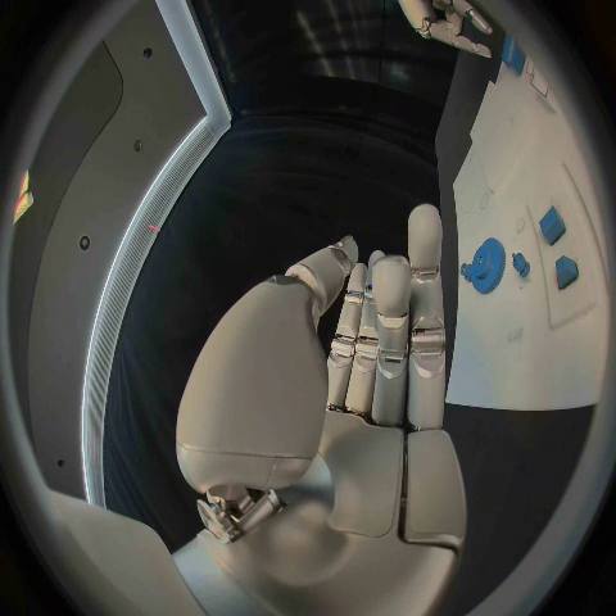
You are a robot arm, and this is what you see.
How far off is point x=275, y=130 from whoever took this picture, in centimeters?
I'd say 105.1 cm.
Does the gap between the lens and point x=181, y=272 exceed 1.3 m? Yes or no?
No.
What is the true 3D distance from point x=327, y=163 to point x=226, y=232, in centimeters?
Straight line: 62.6 cm.
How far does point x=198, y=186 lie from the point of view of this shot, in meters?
Somewhere near 1.051 m.
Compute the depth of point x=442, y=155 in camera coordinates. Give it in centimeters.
Around 34.9 cm.
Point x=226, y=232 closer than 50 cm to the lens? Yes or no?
No.
